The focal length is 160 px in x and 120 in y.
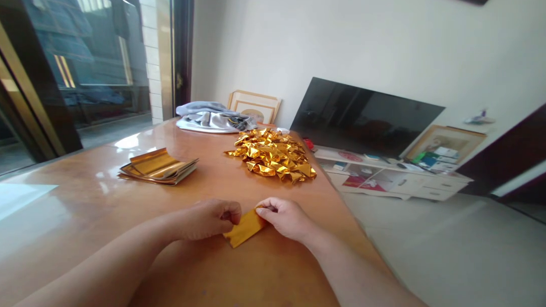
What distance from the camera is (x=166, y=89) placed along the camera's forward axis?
1.179 meters

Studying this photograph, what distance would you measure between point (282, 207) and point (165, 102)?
145.7 centimetres

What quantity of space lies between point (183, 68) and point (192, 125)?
0.747 metres

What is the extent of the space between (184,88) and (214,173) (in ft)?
3.818

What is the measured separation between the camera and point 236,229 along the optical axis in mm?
316

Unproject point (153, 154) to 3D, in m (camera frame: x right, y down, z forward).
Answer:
(-0.344, 0.004, 0.449)

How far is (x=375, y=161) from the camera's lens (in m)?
1.732

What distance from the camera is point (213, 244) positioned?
0.939 feet

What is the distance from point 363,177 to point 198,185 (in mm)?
2079

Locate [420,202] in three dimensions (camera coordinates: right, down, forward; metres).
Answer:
(1.842, 0.811, 2.131)

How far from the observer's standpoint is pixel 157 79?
1179 millimetres

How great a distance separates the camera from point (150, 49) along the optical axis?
1.061m

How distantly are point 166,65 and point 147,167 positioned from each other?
1157 mm

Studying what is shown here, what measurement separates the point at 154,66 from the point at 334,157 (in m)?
1.749

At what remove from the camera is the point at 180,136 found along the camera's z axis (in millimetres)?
1302

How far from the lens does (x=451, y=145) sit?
2.082m

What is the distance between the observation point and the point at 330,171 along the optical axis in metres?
1.615

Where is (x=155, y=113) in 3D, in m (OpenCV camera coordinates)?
(-1.030, -0.463, 1.357)
